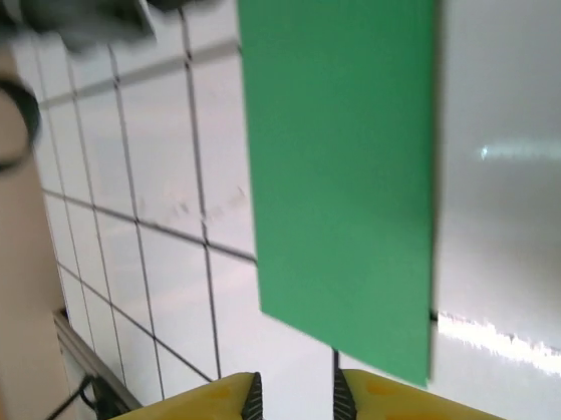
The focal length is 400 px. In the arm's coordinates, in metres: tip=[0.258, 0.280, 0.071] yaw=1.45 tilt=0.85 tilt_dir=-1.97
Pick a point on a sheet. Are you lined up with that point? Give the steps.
Sheet: pixel (340, 170)
Spot straight below the gripper: (432, 313)
Gap right in the image: about -0.040 m
Gap up in the image: about 0.046 m
Image right, in the arm's axes = (cos(yaw), sin(yaw)) = (cos(1.45), sin(1.45)) = (0.121, 0.993)
Image up, in the arm's axes = (-sin(yaw), cos(yaw)) = (-0.993, 0.121)
Move = gap right * image right + gap up * image up = -0.040 * (0.121, 0.993) + 0.046 * (-0.993, 0.121) = (-0.051, -0.034) m
Target = tip + move = (0.258, 0.280) + (-0.051, -0.034) = (0.207, 0.246) m
Length of the move = sqrt((-0.051)^2 + (-0.034)^2) = 0.061 m
Lined up (within 0.02 m)? 0.061 >= 0.02, so no
